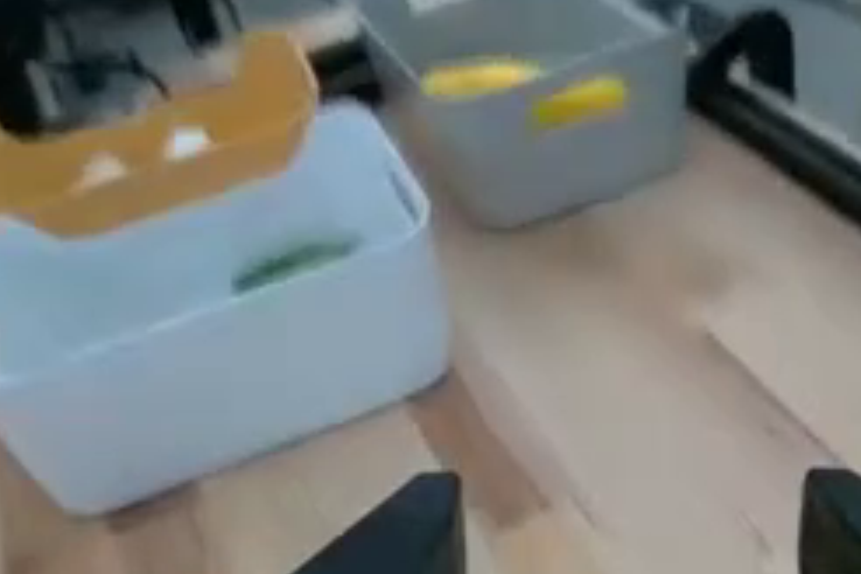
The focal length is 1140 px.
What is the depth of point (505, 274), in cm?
55.3
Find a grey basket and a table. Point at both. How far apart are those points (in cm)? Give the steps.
Grey basket: pixel (512, 138), depth ≈ 55.1 cm
Table: pixel (624, 519), depth ≈ 41.9 cm
Gap in the image plane ≈ 16.9 cm
Depth gap = 55.1 - 41.9 = 13.2 cm
Distance = sqrt(gap in the image plane^2 + depth gap^2) = sqrt(16.9^2 + 13.2^2) = 21.4 cm
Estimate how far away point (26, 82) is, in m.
0.64
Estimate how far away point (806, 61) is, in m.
2.51
